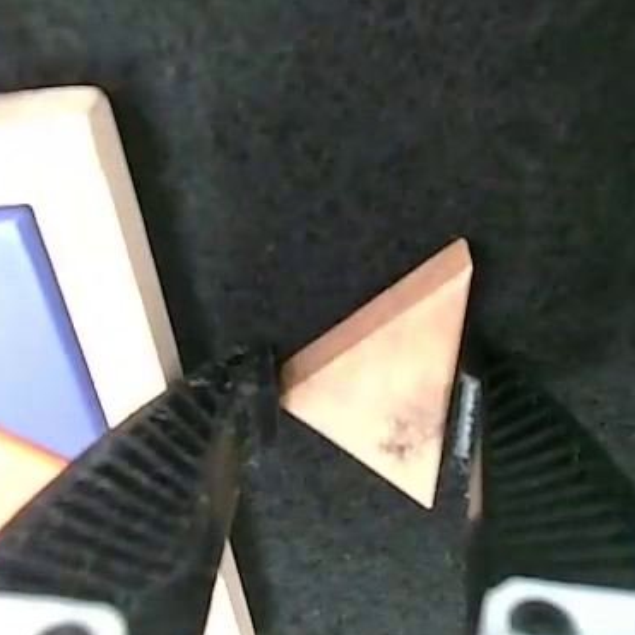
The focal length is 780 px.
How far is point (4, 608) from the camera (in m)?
0.08
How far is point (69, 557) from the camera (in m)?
0.08
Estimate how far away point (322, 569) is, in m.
0.15
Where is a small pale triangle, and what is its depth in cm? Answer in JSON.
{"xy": [385, 367], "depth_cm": 11.0}
